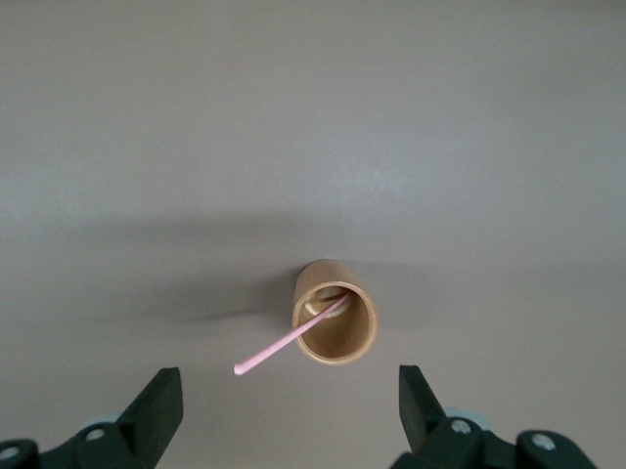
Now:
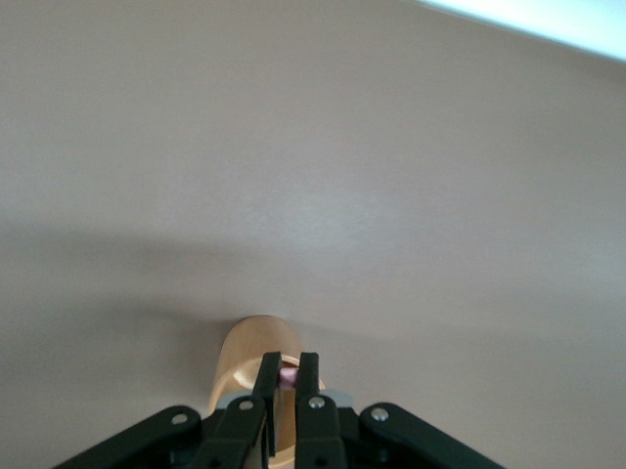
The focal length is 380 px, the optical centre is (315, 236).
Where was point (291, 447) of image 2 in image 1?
moved
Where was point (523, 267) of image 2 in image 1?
[526, 209]
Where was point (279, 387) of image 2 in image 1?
on the gripper
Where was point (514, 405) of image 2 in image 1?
[532, 331]
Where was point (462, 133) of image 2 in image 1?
[448, 100]
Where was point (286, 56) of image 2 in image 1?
[280, 70]
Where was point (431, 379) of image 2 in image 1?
[451, 317]
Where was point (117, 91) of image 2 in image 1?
[159, 132]
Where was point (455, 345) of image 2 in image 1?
[469, 286]
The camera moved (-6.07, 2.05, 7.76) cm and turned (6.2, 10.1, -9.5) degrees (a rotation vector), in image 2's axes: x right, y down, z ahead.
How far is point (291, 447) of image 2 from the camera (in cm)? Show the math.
In image 1: it moved, so can't triangulate
Depth by eye ≈ 14.8 cm
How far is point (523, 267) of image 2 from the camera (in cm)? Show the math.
In image 1: (526, 209)
Lens distortion: small
Without the rotation = (526, 209) rotated by (-6.2, -10.1, 9.5) degrees = (444, 278)
Shift in x = 444 - 523 = -79 px
Pixels from centre = 444 - 315 = 129 px
Depth = (focal length * move right - pixels from centre * move ahead) / shift = (380 * (-6.07) - 129 * 7.76) / (-79) = (-2306.6 - 1001.04) / (-79) = -3307.64 / (-79) = 41.9 cm
